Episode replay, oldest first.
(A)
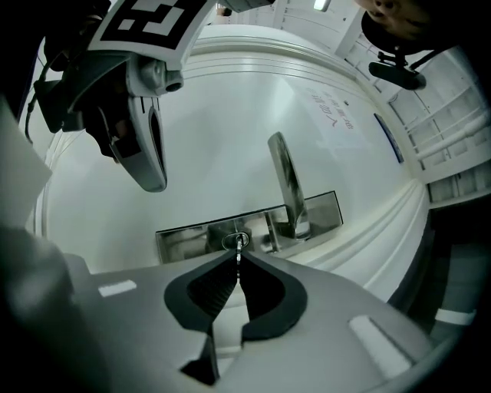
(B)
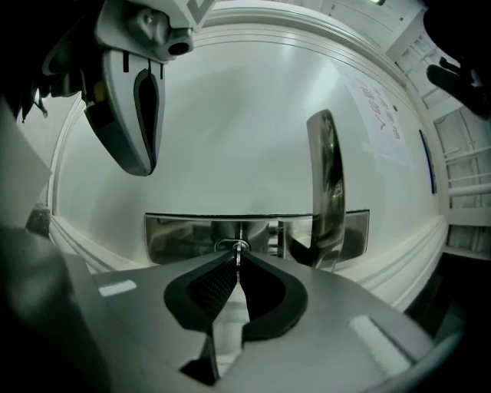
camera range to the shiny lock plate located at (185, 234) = 12.8 centimeters.
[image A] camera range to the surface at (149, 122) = 7.6 centimeters.
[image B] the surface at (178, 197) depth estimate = 14.1 centimeters.
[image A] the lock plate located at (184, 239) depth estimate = 15.5 centimeters.
